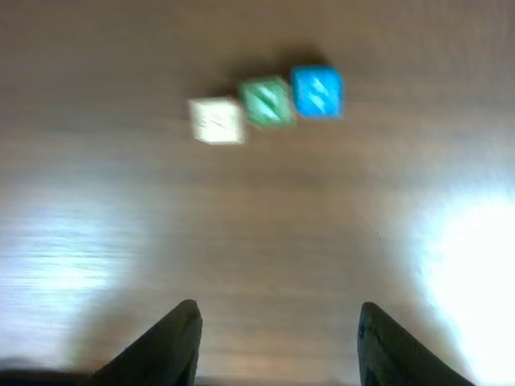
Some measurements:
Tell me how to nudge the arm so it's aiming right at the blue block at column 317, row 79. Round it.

Right by 3 cm; up by 4 cm

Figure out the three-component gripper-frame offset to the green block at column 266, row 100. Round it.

Left by 1 cm; up by 3 cm; forward by 19 cm

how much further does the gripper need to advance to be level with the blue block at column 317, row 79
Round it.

19 cm

